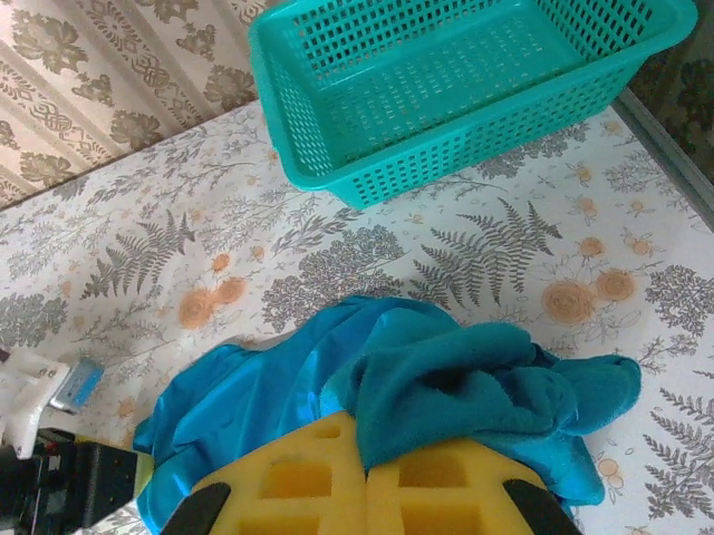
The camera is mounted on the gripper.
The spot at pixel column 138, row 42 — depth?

48.8 centimetres

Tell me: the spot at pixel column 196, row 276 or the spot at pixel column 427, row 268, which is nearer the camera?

The spot at pixel column 427, row 268

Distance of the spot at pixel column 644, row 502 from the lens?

30.1 centimetres

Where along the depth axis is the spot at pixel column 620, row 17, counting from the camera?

39.0 centimetres

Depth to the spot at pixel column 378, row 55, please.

52.8 centimetres

